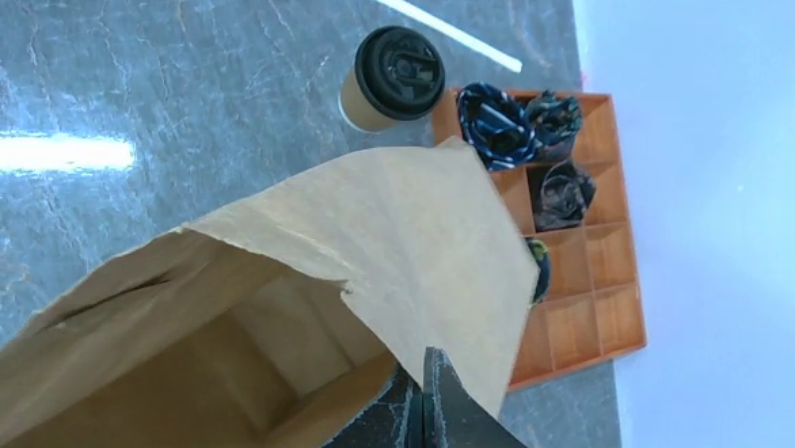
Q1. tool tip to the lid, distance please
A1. The lid is 40.6 cm away.

